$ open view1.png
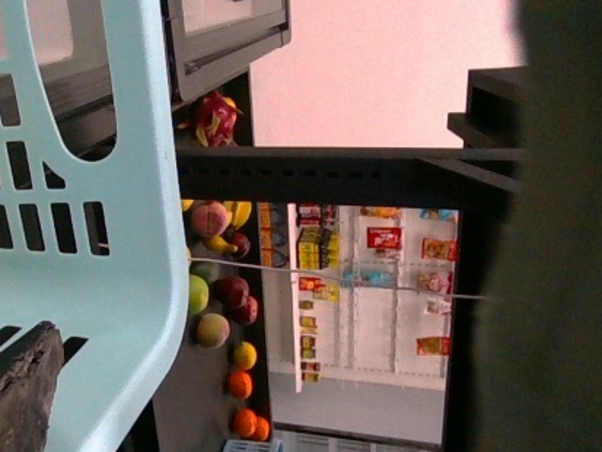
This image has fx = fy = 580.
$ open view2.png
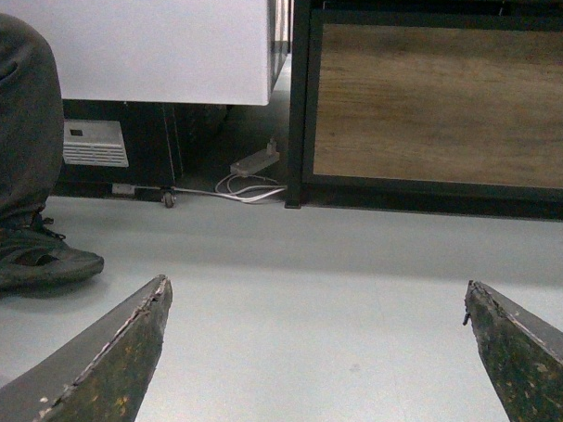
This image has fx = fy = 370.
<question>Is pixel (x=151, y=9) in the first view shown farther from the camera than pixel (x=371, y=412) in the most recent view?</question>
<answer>No</answer>
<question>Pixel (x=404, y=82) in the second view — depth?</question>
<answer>Around 37.7 inches</answer>
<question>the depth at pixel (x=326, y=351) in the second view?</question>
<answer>Around 28.2 inches</answer>
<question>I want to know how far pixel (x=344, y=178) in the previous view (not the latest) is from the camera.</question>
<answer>Around 25.5 inches</answer>
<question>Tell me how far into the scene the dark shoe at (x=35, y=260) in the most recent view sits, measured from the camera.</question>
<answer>Around 31.9 inches</answer>
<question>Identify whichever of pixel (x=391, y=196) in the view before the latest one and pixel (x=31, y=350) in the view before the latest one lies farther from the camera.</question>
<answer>Pixel (x=391, y=196) in the view before the latest one</answer>
